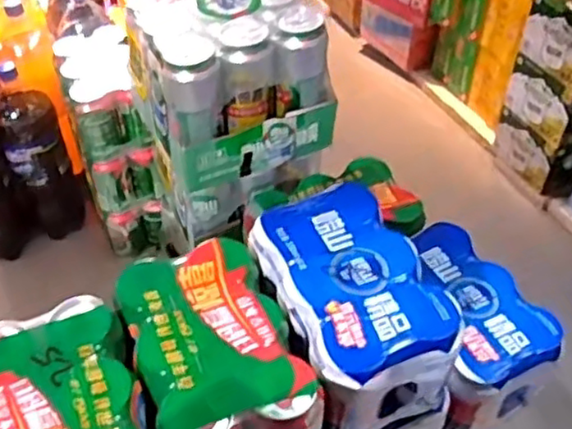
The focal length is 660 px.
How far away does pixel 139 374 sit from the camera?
0.51 metres

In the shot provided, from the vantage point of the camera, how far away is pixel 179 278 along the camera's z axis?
0.56 m

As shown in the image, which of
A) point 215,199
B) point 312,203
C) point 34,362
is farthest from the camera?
point 215,199

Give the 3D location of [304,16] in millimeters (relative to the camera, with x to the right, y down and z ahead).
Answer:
(19, -221, 768)

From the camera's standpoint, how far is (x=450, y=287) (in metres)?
0.71

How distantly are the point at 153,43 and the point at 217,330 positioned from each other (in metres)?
0.36

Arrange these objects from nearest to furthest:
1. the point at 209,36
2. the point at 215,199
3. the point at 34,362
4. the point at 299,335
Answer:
the point at 34,362, the point at 299,335, the point at 209,36, the point at 215,199

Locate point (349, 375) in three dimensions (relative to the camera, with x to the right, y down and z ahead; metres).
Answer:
(0.047, 0.122, 0.499)

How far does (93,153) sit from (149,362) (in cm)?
59.8

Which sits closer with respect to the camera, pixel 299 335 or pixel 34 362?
pixel 34 362

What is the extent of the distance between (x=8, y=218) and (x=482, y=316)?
85.1cm

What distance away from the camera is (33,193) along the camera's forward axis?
116.4 centimetres

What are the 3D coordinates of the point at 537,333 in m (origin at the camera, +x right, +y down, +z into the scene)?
(0.243, 0.118, 0.670)

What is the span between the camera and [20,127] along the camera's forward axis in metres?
1.05

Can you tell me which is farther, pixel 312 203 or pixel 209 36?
pixel 209 36

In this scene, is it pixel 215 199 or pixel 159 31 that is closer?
pixel 159 31

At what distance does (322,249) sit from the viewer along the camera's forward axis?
0.58m

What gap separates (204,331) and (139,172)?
0.64 m

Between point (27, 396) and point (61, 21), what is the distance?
2.740ft

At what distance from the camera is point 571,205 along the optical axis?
2.65 meters

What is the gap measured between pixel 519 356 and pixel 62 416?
424 millimetres

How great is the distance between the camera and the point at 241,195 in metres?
0.89

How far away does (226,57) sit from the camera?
734 mm
